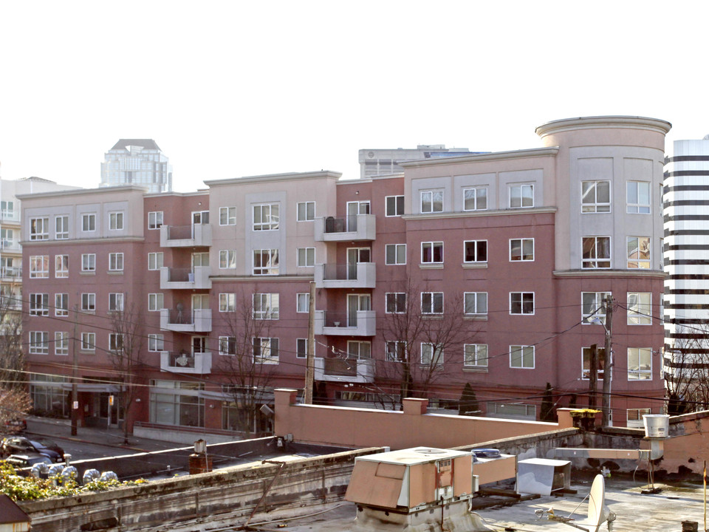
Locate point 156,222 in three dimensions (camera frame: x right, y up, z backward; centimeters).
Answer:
(-1460, 323, -6145)

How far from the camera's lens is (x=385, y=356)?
167 ft

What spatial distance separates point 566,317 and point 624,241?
5.20m

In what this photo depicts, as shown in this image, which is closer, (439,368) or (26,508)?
(26,508)

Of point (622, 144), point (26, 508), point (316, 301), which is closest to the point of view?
point (26, 508)

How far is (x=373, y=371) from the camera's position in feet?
168

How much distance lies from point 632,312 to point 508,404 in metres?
8.44

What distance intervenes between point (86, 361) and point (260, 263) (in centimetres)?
1633

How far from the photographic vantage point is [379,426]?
1179 inches

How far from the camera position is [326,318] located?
5306cm

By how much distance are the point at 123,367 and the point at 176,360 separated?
4878 mm

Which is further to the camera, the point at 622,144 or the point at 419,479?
the point at 622,144

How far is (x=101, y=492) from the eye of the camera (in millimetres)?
12502

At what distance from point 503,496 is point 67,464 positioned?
29.4 ft

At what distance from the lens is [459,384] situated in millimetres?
48147

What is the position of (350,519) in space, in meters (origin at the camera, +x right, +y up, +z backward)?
(-0.07, -4.51, -14.87)

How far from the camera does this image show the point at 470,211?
48993mm

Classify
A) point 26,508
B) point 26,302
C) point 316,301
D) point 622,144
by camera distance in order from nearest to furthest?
point 26,508 → point 622,144 → point 316,301 → point 26,302

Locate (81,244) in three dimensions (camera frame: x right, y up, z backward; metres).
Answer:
(-20.94, 1.67, -64.05)

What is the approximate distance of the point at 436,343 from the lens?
47.8 metres

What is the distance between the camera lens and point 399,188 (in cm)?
5251

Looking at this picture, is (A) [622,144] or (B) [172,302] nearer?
(A) [622,144]

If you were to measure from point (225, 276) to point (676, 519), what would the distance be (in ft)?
146
